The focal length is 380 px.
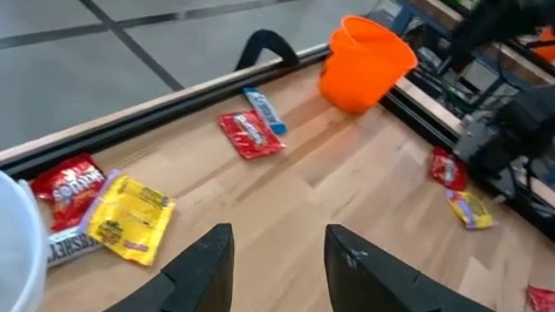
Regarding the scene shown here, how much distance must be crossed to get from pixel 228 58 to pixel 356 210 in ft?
6.623

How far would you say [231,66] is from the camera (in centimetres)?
232.2

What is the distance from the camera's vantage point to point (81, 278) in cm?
30.6

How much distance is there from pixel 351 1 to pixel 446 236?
4.088 m

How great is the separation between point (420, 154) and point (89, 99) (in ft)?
4.747

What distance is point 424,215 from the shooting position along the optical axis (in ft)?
1.904

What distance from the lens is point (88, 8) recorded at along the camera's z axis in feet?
6.868

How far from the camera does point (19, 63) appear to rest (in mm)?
1593

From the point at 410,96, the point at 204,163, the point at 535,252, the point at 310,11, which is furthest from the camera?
the point at 310,11

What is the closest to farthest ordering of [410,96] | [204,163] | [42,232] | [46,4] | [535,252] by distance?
[42,232] < [204,163] < [535,252] < [410,96] < [46,4]

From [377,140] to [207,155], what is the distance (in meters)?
0.329

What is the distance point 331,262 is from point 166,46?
7.476ft

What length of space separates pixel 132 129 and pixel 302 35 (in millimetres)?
2838

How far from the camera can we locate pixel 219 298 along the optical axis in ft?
0.251

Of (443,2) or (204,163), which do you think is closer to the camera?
(204,163)

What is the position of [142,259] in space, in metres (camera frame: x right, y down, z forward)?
(-0.125, 0.096, 0.338)

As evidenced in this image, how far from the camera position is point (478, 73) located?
3.197 m

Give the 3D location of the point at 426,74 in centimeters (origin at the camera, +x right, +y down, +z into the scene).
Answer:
(111.1, -60.5, 296.7)

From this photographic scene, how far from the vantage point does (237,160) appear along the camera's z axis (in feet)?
1.606

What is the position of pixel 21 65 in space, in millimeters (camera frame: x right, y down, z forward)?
(-1122, -399, 1594)

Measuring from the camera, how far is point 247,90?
58.7cm

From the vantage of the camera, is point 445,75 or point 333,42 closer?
point 333,42
